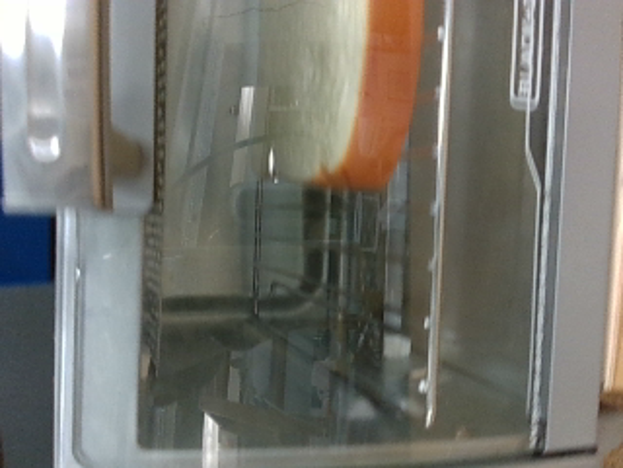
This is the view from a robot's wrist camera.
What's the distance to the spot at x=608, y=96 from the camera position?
The depth is 20.6 centimeters.
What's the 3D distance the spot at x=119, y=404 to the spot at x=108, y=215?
roughly 5.6 centimeters
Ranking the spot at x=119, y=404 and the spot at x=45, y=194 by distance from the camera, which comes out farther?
The spot at x=119, y=404 is the farther one.
